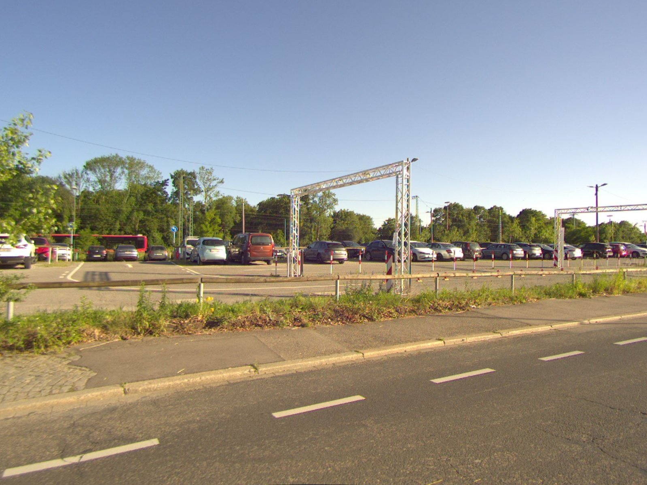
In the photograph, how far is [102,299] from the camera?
9325 millimetres

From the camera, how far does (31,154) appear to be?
6385mm

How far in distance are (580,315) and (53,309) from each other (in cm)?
1054

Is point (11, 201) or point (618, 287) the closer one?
point (11, 201)

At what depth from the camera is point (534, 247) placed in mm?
36547

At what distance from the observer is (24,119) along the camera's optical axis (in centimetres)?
694

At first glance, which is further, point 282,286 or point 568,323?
point 282,286

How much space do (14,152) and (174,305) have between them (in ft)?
12.1

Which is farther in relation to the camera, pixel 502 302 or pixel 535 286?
pixel 535 286

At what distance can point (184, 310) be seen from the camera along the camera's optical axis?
23.6 ft

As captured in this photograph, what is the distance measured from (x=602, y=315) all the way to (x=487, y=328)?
3307 mm

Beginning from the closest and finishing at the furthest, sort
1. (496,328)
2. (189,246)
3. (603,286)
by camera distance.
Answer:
(496,328)
(603,286)
(189,246)

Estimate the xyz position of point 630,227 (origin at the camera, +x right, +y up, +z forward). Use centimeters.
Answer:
(4032, 189, 5333)

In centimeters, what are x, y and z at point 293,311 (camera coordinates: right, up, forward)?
(-60, -132, 783)

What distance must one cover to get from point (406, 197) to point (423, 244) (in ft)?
64.8

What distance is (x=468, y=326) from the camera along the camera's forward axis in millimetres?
7599

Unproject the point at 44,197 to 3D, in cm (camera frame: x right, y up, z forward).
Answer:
(-386, 61, 543)

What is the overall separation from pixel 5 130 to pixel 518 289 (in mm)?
11930

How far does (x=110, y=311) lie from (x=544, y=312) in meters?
9.02

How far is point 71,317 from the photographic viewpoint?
6.58 metres

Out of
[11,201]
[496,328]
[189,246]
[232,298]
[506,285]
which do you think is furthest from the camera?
[189,246]

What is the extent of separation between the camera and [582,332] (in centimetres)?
696

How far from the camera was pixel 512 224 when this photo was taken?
4086 centimetres
